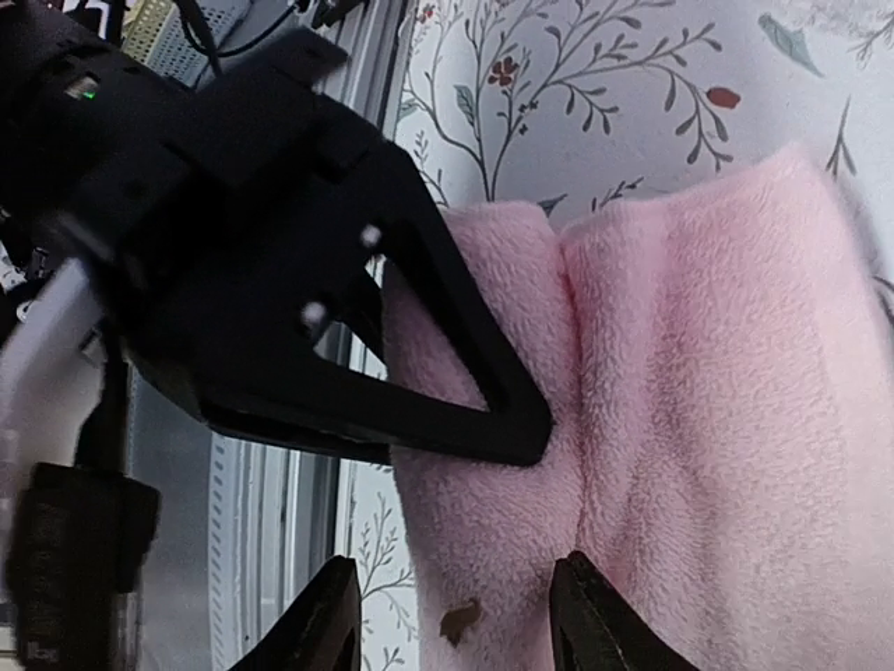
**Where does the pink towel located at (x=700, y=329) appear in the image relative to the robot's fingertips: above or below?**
Above

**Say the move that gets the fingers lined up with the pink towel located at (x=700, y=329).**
Right: 0.061 metres / up: 0.042 metres

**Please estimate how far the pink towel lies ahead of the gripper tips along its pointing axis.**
About 0.035 metres

